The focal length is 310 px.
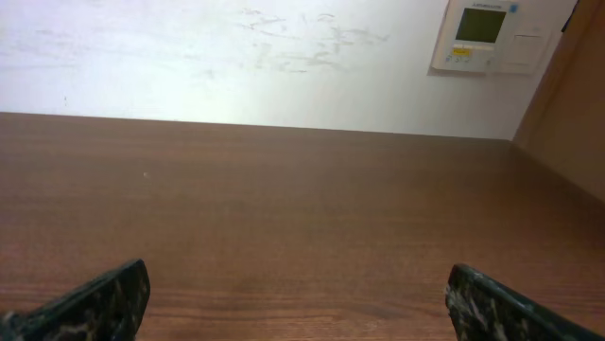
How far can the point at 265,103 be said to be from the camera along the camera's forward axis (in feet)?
1.966

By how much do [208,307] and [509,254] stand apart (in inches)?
13.58

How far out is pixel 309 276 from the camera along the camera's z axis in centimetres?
30.8

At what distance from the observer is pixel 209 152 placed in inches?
20.00

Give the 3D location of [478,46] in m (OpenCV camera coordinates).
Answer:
(0.333, -0.227, 0.567)

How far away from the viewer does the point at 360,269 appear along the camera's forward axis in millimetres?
322

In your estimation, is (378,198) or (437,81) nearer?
(378,198)

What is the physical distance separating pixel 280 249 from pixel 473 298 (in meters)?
0.267

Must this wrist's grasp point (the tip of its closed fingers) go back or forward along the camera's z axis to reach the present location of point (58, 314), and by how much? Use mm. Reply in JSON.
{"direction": "back", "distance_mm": 34}

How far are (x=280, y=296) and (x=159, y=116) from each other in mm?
457

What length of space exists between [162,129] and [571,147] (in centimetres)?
75.3

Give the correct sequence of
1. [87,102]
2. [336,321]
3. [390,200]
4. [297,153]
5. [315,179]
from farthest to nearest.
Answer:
[87,102] → [297,153] → [315,179] → [390,200] → [336,321]

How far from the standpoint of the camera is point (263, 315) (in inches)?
10.48

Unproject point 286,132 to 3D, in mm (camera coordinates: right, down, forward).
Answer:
(-26, -73, 607)

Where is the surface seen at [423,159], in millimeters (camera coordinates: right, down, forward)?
(226, -17, 561)

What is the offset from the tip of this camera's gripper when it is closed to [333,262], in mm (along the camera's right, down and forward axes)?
(36, 65, 231)

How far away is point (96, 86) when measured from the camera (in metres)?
0.554

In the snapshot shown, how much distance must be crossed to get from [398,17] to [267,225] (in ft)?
1.423

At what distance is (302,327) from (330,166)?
0.940ft

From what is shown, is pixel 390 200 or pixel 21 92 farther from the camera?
pixel 21 92

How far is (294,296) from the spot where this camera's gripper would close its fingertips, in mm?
208

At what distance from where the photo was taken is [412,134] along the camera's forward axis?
66.1cm

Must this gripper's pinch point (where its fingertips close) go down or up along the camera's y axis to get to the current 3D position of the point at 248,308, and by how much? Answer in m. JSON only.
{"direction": "down", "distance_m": 0.088}

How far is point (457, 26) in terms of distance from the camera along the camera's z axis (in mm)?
545

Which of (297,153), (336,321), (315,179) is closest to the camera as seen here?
(336,321)

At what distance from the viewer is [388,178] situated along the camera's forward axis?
0.491 metres

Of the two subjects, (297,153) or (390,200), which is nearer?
(390,200)
